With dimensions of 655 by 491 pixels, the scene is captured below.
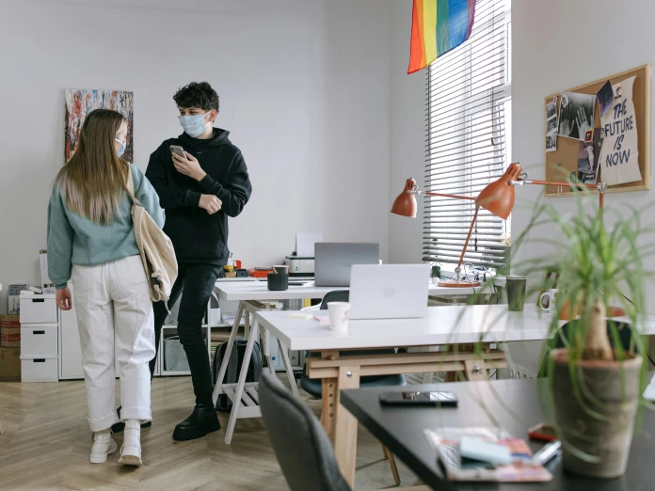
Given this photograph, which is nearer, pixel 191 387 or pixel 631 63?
pixel 631 63

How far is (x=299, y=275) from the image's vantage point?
4.91 meters

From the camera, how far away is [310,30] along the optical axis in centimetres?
541

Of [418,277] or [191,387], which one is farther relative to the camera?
[191,387]

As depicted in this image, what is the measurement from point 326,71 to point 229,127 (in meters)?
0.92

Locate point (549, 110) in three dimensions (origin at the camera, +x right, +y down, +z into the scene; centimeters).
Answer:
(107, -65, 326)

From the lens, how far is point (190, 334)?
3260mm

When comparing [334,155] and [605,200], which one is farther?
[334,155]

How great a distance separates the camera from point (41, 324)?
4599 mm

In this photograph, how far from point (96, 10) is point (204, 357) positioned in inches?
119

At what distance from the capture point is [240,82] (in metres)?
5.23

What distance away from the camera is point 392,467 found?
8.83 ft

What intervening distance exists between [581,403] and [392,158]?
15.4 feet

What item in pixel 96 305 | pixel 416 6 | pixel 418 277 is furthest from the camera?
pixel 416 6

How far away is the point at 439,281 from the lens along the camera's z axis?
376cm

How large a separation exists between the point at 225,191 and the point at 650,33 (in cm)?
194

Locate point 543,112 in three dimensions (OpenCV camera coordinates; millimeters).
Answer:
(1058, -653, 3325)

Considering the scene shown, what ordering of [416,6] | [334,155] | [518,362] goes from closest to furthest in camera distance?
1. [518,362]
2. [416,6]
3. [334,155]

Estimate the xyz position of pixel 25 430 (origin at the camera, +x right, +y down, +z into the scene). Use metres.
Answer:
(-1.53, 0.94, 3.47)

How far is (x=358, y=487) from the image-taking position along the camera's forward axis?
2670 millimetres

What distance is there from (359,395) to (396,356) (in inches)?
32.9

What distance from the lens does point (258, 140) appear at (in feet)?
17.3

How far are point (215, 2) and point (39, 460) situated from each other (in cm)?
358
